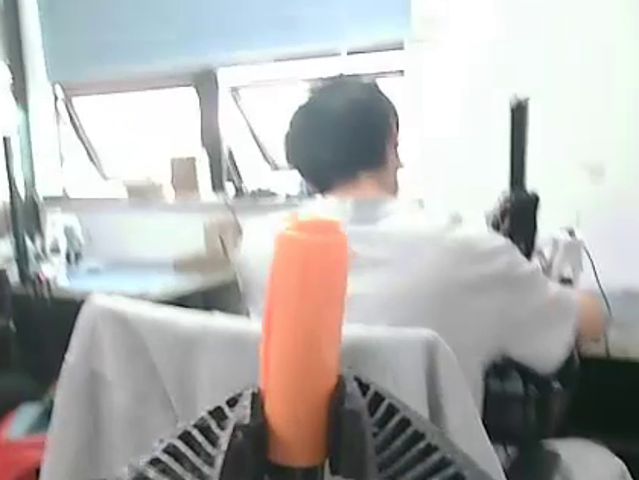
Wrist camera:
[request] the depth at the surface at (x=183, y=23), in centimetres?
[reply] 239 cm, roughly.
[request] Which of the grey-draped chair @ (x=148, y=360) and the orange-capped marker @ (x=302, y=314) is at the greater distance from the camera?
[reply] That would be the grey-draped chair.
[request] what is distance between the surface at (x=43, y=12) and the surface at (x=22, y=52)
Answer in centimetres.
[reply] They're about 18 cm apart.
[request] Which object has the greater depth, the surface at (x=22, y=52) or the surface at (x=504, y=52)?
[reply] The surface at (x=22, y=52) is more distant.
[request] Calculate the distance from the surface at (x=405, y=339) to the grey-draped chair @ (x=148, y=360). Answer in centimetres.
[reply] Roughly 29 cm.
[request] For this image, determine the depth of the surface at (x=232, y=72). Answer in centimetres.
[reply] The surface at (x=232, y=72) sits about 230 cm away.
